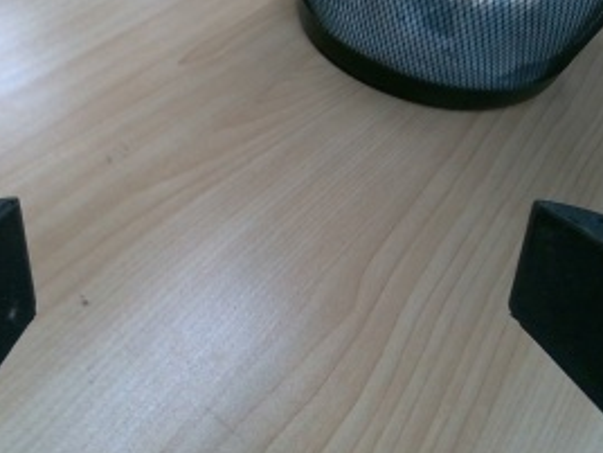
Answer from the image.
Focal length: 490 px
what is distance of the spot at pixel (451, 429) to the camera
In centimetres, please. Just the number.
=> 19.8
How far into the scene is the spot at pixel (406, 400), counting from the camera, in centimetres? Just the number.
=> 20.1
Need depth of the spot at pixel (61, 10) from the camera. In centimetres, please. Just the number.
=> 30.2
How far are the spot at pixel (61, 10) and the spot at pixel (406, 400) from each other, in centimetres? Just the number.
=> 30.7
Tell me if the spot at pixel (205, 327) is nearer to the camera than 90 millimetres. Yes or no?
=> no
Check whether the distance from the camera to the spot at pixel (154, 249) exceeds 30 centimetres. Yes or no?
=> no
